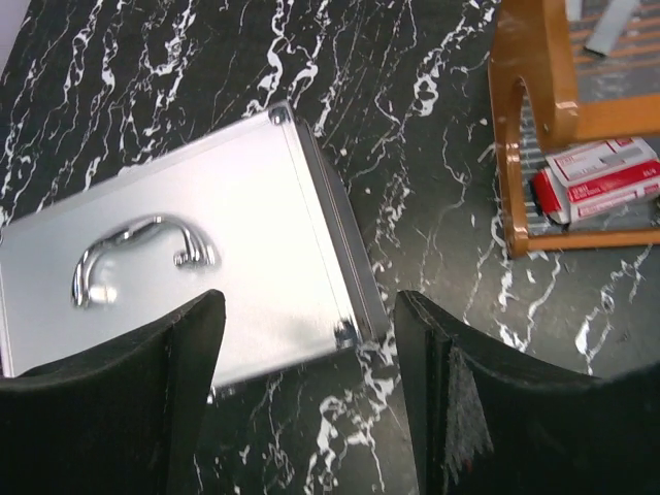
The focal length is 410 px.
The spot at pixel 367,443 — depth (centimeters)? 36.3 centimeters
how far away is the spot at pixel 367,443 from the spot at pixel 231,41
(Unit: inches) 17.7 inches
